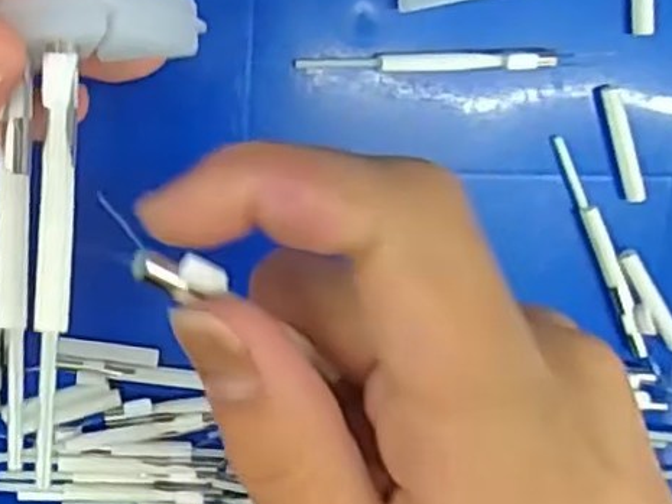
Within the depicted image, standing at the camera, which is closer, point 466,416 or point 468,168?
point 466,416

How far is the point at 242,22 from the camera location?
238mm

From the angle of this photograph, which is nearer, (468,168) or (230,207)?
(230,207)

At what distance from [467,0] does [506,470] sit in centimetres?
14.5

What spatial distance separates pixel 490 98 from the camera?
26.3cm

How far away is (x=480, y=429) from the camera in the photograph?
0.459 feet

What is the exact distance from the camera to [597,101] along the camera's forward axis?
27.1 cm

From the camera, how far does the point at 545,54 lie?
0.839ft

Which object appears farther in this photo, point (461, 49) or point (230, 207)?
point (461, 49)

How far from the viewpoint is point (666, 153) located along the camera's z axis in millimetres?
281

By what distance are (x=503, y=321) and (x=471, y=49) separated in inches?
5.04

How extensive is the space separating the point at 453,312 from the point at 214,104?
0.404 feet

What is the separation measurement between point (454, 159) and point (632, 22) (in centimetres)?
6.0

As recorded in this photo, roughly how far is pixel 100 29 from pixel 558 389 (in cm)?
8.7

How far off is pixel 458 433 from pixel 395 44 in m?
0.137

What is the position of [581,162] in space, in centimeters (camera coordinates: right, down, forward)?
(6.6, -2.7, 27.4)

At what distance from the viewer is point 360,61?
249mm

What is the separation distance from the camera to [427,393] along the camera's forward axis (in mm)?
141

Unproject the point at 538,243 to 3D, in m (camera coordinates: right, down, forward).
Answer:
(0.055, -0.004, 0.277)

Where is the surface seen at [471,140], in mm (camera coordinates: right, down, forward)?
(36, -32, 265)

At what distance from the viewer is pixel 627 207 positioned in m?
0.281
